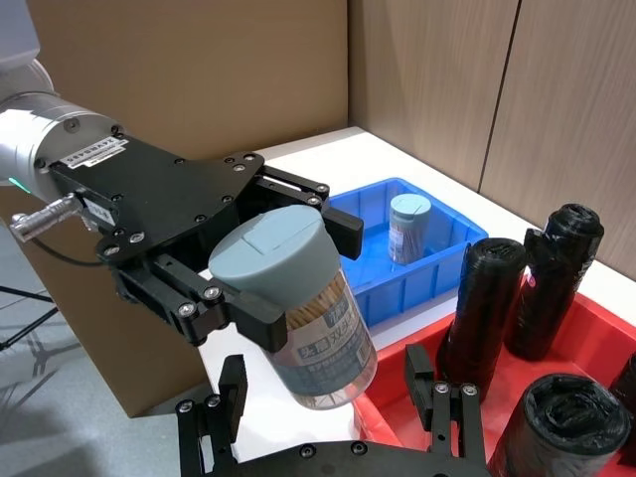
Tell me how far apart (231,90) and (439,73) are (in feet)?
1.253

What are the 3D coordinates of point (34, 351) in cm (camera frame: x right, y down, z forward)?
(-91.1, 36.3, 125.3)

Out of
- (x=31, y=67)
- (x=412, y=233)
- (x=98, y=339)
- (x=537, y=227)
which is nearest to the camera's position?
(x=31, y=67)

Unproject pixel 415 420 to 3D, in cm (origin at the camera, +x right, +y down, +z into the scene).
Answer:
(8.8, 16.1, 34.5)

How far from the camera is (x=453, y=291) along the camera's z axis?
474mm

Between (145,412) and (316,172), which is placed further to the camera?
(145,412)

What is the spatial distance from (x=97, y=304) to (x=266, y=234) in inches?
31.01

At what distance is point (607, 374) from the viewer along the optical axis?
0.353 meters

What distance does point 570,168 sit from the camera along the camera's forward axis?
0.500 metres

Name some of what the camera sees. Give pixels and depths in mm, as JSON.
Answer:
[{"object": "pale blue lid", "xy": [276, 252], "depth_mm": 143}]

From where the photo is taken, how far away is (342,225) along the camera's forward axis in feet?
0.540

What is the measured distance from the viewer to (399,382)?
13.68 inches

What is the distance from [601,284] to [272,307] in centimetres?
50.3

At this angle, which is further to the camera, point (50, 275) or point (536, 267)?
point (50, 275)

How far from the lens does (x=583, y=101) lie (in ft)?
1.510

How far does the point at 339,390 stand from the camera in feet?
0.551

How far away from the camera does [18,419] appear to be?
1073mm

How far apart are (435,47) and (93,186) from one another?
61.2cm
